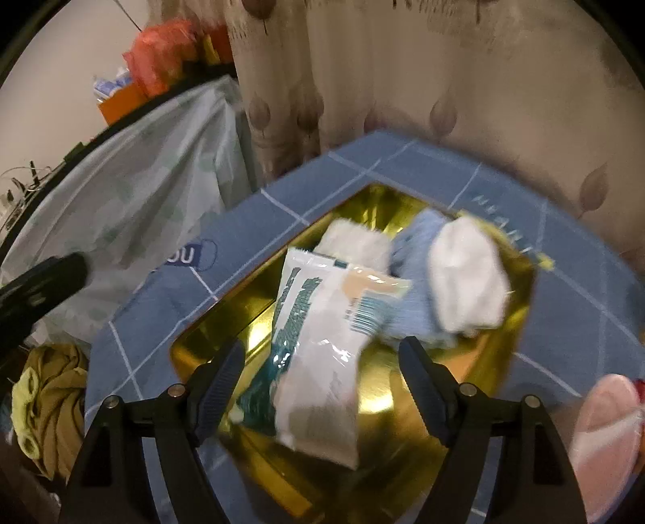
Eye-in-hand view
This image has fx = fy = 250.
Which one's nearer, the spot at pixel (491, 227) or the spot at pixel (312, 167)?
the spot at pixel (491, 227)
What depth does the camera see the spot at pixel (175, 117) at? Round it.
approx. 0.45 meters
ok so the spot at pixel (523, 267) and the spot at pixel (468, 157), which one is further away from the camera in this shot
the spot at pixel (468, 157)
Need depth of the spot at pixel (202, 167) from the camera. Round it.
approx. 0.54 meters
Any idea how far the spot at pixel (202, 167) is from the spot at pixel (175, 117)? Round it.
approx. 0.16 meters
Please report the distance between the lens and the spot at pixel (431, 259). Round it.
approx. 0.15 meters
